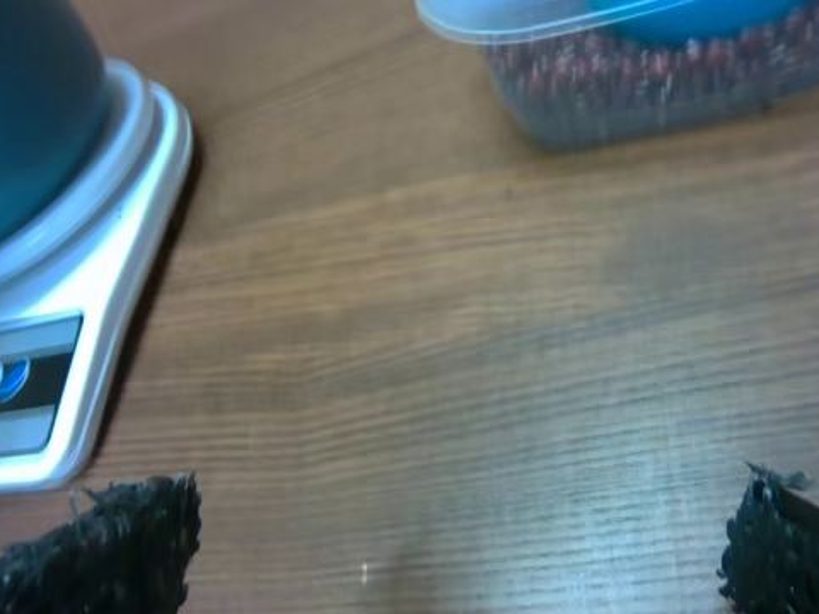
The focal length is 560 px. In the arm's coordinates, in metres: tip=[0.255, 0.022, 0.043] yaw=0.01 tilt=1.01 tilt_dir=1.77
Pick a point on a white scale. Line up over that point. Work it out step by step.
White scale: pixel (29, 309)
Going straight down, the gripper lands at: (531, 551)
Offset right in the picture ~ -0.199 m
Offset up in the picture ~ 0.093 m
Picture right, in the arm's axes = (cos(yaw), sin(yaw)) = (cos(0.01), sin(0.01)) = (1.000, 0.010)
Picture up, in the arm's axes = (-sin(yaw), cos(yaw)) = (-0.010, 1.000)
Move = offset right * picture right + offset up * picture up = -0.199 * (1.000, 0.010) + 0.093 * (-0.010, 1.000) = (-0.200, 0.091) m
Target = tip + move = (0.255, 0.022) + (-0.200, 0.091) = (0.055, 0.113) m
Distance to move = sqrt((-0.200)**2 + 0.091**2) = 0.220 m
Lined up before moving (within 0.02 m)? 0.220 >= 0.02, so no
